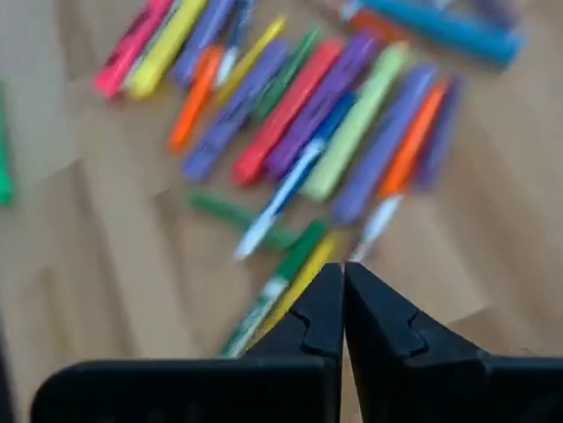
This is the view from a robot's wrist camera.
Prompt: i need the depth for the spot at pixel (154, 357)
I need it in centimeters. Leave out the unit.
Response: 25.7

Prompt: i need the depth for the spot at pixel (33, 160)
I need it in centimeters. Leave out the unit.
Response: 31.6

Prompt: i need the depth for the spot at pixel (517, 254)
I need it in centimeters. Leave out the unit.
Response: 22.3

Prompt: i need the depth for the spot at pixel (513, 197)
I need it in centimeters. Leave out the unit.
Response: 23.1

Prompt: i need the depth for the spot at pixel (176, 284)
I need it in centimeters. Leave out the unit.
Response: 26.6

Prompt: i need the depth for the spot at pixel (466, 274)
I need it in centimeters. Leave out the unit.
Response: 22.7

